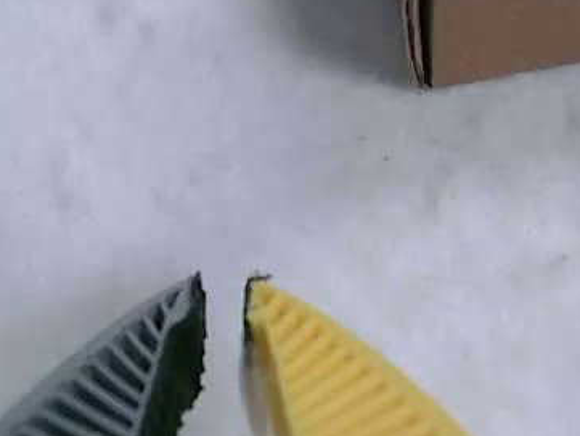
Estimate the true distance between the spot at pixel (368, 28) and the spot at pixel (209, 184). Approx. 0.058 m
Of the spot at pixel (285, 179) and the spot at pixel (24, 68), which sits deeper in the scene? The spot at pixel (24, 68)
Does the camera see the spot at pixel (368, 28) from a shorter distance than the spot at pixel (259, 296)? (yes/no) No
Depth estimate for the spot at pixel (129, 28), please. Approx. 0.199 m
Camera-to-spot at pixel (301, 258) range? Approx. 0.168 m
